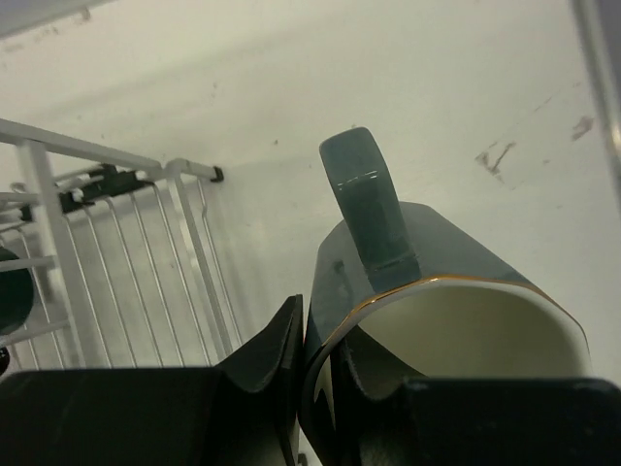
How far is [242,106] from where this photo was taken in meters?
0.368

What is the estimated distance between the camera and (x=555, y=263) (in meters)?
0.342

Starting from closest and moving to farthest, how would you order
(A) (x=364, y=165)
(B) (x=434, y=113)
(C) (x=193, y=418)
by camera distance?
(C) (x=193, y=418) < (A) (x=364, y=165) < (B) (x=434, y=113)

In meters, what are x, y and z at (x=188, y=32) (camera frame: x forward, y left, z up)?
(0.371, 0.127, 0.203)

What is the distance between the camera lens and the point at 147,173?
29.5 centimetres

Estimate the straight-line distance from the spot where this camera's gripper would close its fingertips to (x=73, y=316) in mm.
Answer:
112

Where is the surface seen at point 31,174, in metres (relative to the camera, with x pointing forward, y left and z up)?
(0.172, 0.131, 0.030)

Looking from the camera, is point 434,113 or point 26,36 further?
point 26,36

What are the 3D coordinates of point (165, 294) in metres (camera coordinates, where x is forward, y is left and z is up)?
(0.386, 0.155, -0.056)

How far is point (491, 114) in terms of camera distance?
1.123ft

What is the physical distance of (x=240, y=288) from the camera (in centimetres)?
37.6

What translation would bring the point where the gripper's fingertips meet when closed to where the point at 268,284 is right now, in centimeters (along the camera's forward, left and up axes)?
(22.4, 4.7, -2.7)

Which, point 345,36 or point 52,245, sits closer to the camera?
point 52,245

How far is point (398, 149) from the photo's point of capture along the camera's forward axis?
353 millimetres

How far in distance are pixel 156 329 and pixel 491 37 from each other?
1.395 ft

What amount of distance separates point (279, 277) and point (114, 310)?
17.9cm

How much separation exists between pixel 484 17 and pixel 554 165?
0.147 m

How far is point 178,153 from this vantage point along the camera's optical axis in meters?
0.376

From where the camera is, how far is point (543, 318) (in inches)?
5.22

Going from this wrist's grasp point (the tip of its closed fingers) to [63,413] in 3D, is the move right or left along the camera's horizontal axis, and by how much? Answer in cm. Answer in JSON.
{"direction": "left", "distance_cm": 2.0}

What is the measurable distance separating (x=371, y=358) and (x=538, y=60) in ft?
1.205

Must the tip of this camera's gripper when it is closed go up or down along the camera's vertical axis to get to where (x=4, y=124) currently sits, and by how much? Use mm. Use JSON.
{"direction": "up", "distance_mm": 67}

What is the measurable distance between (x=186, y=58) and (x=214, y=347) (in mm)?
287

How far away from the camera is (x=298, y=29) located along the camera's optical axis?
35.9 cm

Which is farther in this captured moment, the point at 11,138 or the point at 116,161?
the point at 116,161

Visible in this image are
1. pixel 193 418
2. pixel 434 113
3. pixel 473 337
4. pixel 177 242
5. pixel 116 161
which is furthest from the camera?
pixel 177 242

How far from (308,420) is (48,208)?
15.2 centimetres
